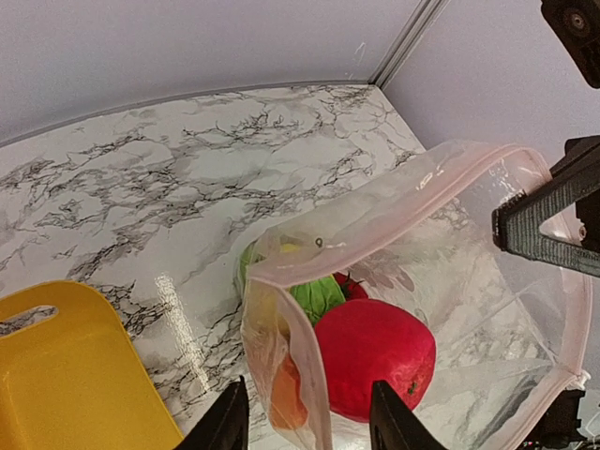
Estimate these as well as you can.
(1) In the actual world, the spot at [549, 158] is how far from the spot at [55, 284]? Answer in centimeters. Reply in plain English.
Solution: The segment joining the spot at [549, 158] and the spot at [55, 284] has a length of 70 cm.
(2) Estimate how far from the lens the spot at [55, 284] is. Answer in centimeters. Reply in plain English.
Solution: Along the camera's viewing axis, the spot at [55, 284] is 19 cm out.
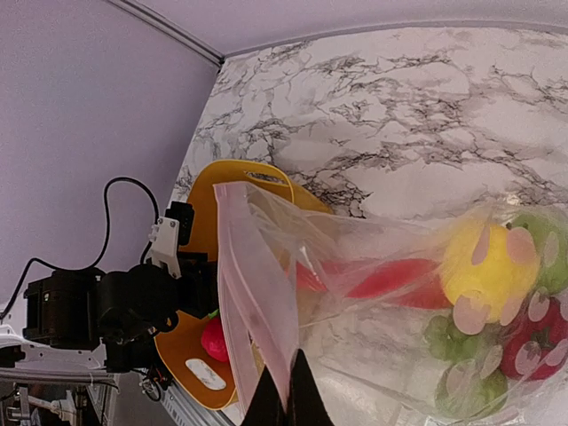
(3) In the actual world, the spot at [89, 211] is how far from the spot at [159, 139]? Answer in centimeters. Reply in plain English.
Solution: The segment joining the spot at [89, 211] and the spot at [159, 139] has a length of 26 cm.
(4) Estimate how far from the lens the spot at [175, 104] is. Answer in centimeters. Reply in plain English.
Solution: Along the camera's viewing axis, the spot at [175, 104] is 76 cm out.
